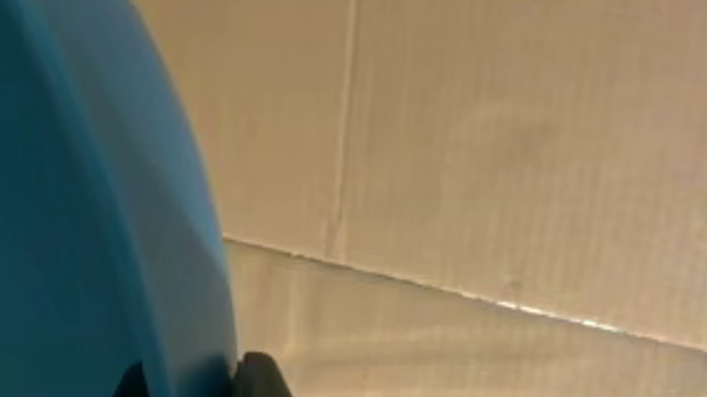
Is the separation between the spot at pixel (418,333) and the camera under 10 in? no
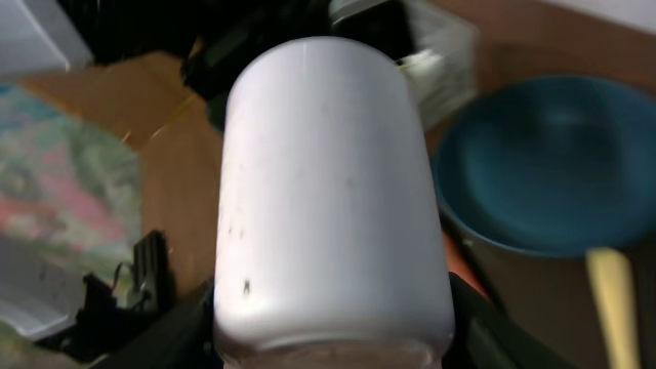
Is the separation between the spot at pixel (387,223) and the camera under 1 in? no
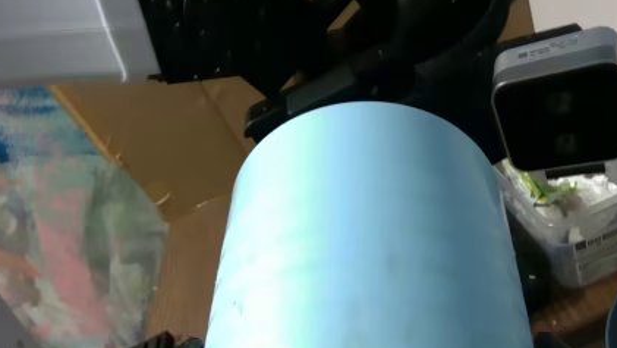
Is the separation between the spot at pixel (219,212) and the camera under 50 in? yes
